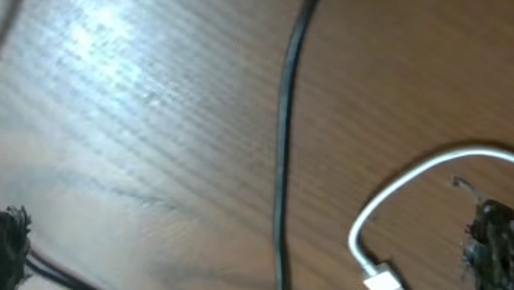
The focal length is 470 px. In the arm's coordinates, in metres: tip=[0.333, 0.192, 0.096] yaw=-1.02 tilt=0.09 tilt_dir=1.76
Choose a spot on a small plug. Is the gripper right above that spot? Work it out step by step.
Small plug: at (383, 283)
Spot straight below the gripper: (255, 68)
Gap right in the picture ≈ 0.066 m
Gap up in the picture ≈ -0.112 m
Picture right, in the arm's axes = (cos(yaw), sin(yaw)) = (cos(-1.02), sin(-1.02)) = (0.523, -0.852)
Picture up, in the arm's axes = (-sin(yaw), cos(yaw)) = (0.852, 0.523)
Move = gap right × picture right + gap up × picture up = 0.066 × (0.523, -0.852) + (-0.112) × (0.852, 0.523) = (-0.061, -0.115) m
Goal = tip + move = (0.333, 0.192) + (-0.061, -0.115) = (0.272, 0.077) m
Distance to move = √((-0.061)² + (-0.115)²) = 0.130 m
Lined up (within 0.02 m)? 0.130 ≥ 0.02, so no
